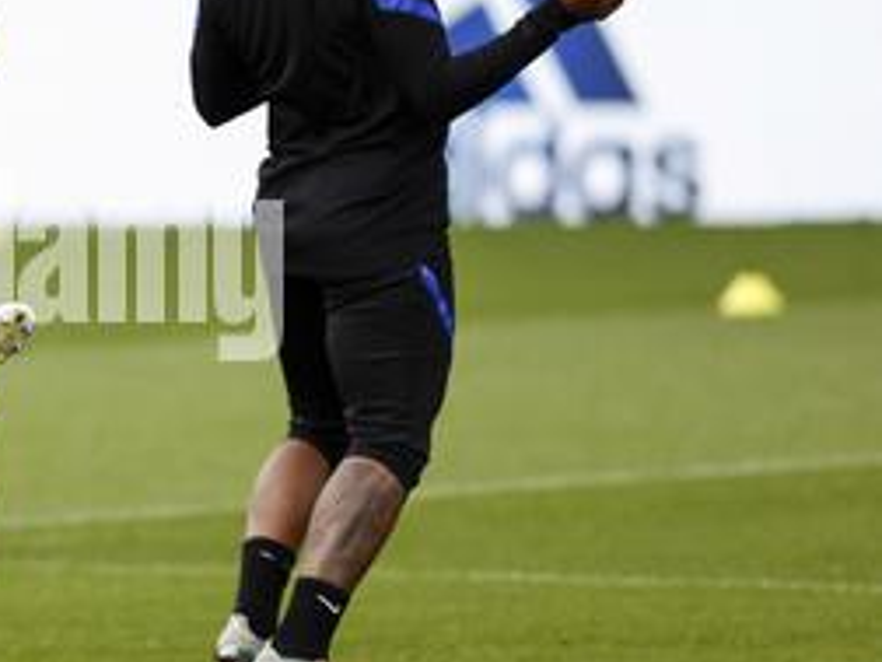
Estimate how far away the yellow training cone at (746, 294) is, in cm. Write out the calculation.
Edges: (716, 301), (785, 301)
Real size ≈ 32.9 cm
Apparent size = 785 − 716 = 69 px
Focal length ≈ 4280 px
Depth = focal length × real size / apparent size = 4280 × 32.9 / 69 = 2040.8 cm
